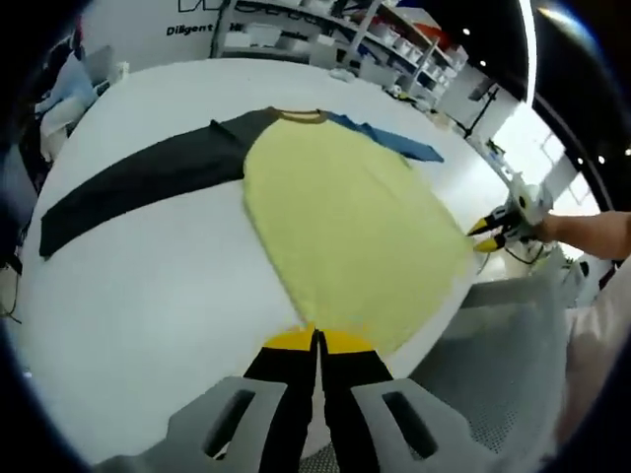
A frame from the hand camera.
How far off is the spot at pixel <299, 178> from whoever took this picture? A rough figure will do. 26cm.
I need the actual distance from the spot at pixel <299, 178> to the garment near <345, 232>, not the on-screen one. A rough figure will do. 9cm.
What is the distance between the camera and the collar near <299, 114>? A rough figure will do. 38cm.
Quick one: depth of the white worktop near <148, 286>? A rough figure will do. 13cm.
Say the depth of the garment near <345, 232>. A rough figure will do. 24cm.
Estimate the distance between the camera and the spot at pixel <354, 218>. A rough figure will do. 26cm.
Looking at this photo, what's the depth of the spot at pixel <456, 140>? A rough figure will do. 113cm.
